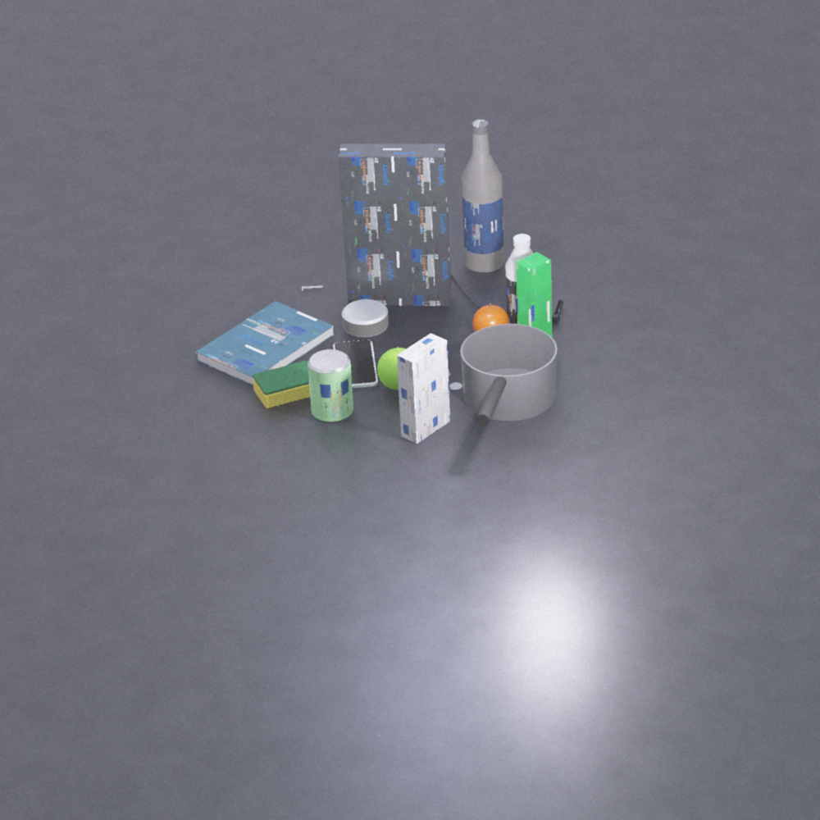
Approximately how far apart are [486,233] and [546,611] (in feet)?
3.428

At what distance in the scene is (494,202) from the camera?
4.865m

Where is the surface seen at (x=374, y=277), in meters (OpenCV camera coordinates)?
(-0.067, -0.248, 4.824)

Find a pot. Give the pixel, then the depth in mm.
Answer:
(508,372), 4644 mm

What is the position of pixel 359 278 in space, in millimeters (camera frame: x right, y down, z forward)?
(-94, -246, 4828)

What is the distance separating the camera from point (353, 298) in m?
4.855

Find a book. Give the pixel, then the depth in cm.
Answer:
(265, 342), 473.5 cm

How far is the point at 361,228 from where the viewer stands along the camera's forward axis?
4.766 meters

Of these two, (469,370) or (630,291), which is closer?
(469,370)

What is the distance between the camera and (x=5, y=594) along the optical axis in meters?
4.179

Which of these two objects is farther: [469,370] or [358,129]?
[358,129]

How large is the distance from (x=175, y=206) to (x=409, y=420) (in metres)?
0.981

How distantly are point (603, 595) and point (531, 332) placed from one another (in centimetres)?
66.3

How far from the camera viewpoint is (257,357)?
469.5cm

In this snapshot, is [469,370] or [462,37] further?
[462,37]

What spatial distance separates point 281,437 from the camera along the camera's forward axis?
451.3 centimetres

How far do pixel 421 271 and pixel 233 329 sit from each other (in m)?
0.367

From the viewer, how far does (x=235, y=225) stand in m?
5.131

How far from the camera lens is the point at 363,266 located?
481.2 cm
